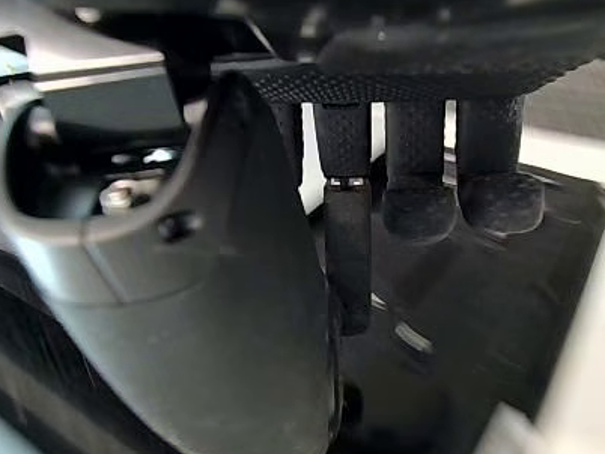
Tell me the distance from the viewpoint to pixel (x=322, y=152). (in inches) 5
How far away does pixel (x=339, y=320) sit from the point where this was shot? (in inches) 5
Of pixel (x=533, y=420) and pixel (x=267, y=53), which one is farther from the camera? pixel (x=533, y=420)
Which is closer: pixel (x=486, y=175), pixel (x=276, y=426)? pixel (x=276, y=426)
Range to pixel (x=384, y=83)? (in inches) 3
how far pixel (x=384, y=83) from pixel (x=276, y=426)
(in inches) 3
